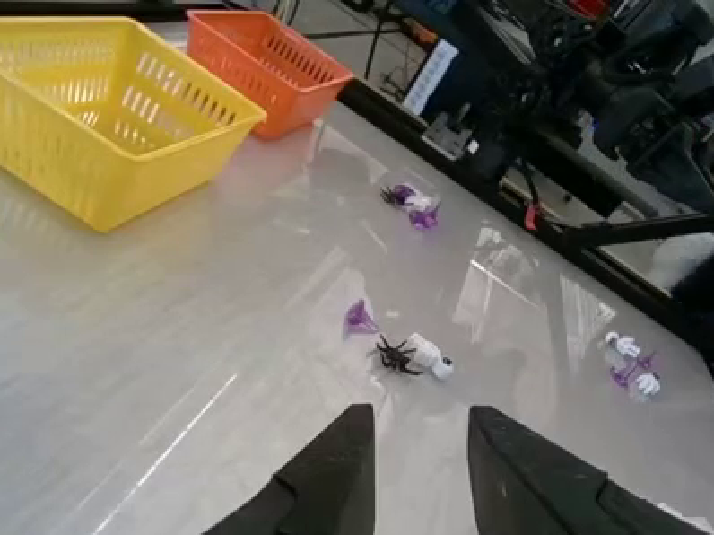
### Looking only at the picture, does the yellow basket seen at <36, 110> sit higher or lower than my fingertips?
higher

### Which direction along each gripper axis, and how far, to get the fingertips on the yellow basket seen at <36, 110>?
0.165 metres left, 0.059 metres up, 0.186 metres forward

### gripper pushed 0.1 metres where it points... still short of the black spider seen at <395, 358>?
yep

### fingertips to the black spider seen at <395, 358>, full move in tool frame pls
0.004 metres right, 0.085 metres down, 0.236 metres forward

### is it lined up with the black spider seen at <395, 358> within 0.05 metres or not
nope

